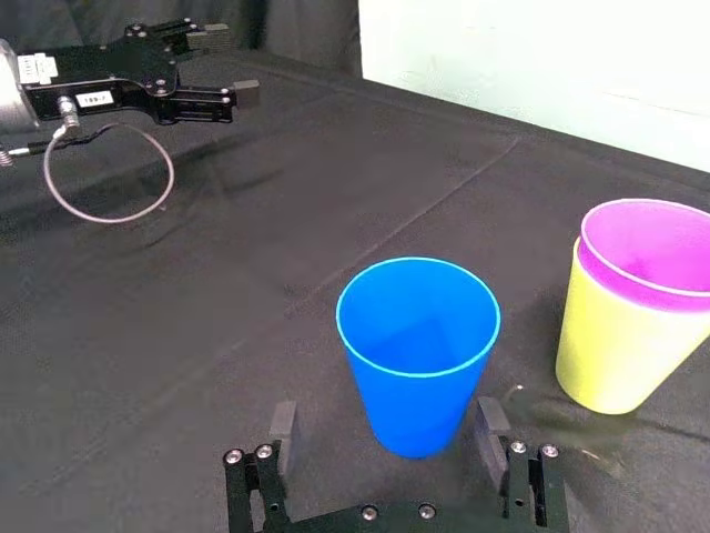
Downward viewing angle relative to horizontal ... 41 deg
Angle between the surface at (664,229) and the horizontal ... 81 deg
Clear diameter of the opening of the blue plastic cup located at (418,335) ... 61 mm
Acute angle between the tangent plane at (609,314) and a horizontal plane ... 83 deg
